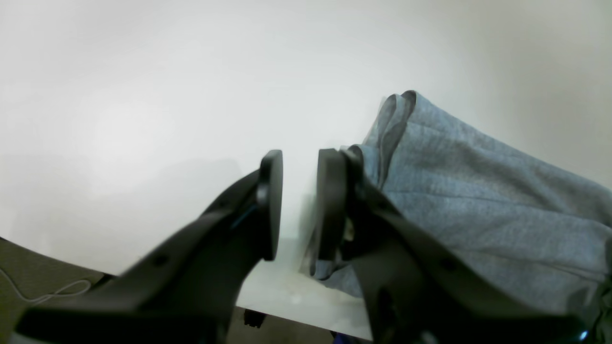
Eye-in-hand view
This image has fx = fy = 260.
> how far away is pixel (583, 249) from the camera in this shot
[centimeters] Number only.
26.6
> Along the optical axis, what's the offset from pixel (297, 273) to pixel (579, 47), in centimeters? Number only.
4.3
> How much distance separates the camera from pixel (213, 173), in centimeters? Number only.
19.2
